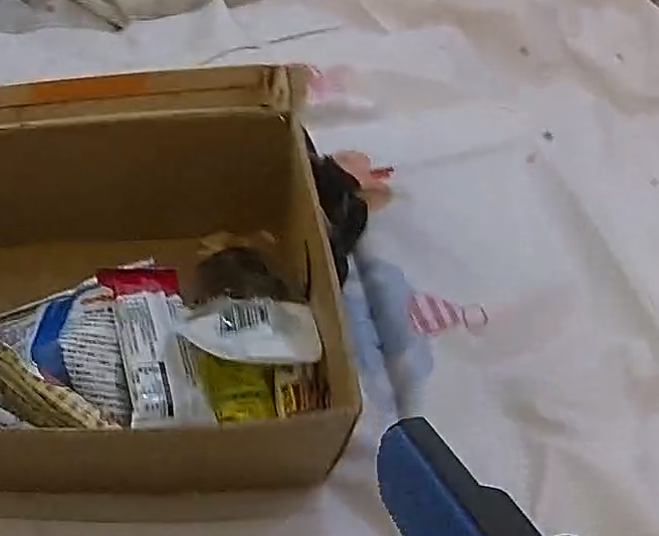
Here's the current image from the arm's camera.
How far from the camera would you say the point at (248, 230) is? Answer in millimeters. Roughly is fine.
408 mm
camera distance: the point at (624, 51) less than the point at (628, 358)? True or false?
false
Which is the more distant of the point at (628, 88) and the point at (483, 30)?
the point at (483, 30)
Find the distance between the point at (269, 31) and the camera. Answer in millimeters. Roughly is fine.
806 mm
